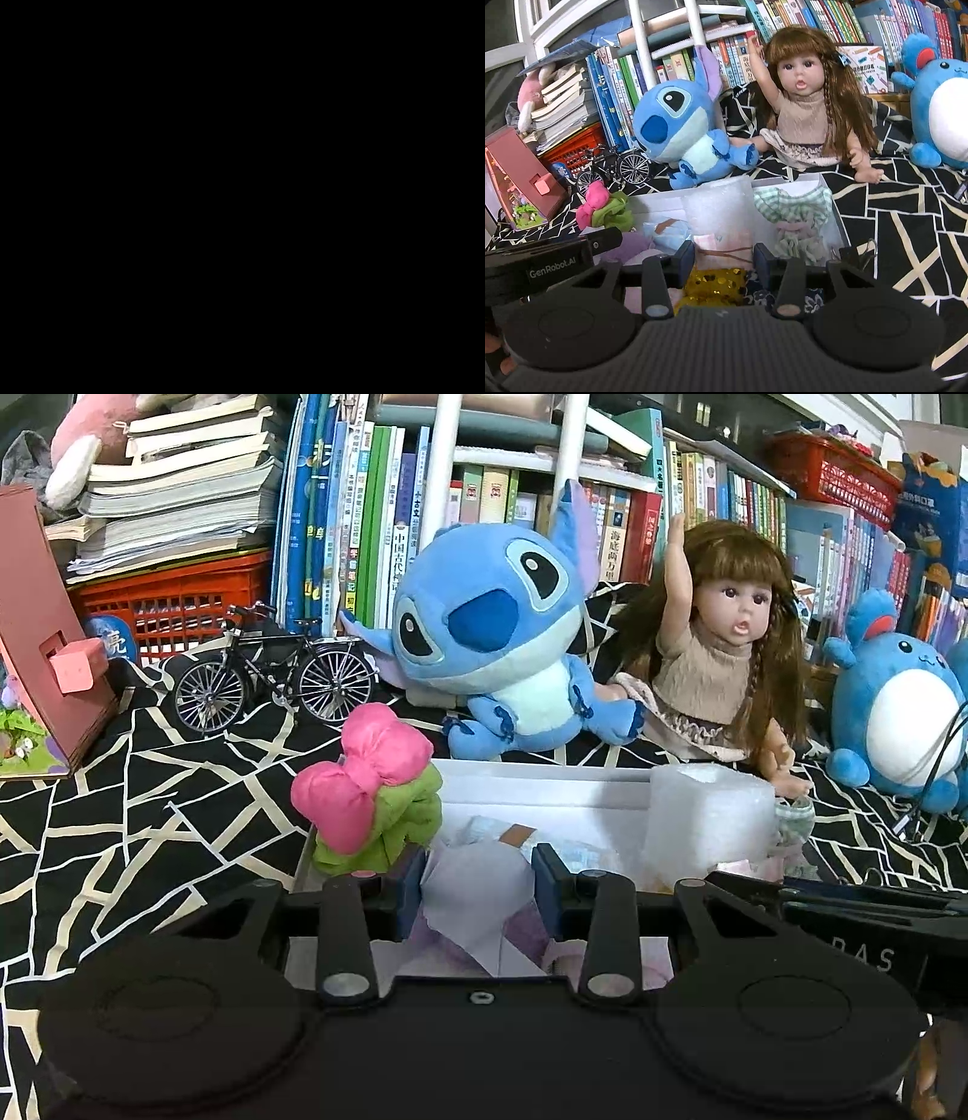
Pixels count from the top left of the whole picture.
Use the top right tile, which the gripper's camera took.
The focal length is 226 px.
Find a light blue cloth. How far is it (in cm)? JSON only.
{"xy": [666, 232], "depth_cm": 26.5}
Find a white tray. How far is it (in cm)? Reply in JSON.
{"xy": [839, 229], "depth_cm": 18.2}
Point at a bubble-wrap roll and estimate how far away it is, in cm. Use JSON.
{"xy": [717, 205], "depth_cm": 16.2}
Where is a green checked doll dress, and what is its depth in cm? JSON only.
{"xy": [793, 205], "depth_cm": 18.6}
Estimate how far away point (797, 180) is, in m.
0.265
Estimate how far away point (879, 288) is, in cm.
6.2
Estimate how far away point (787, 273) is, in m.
0.085
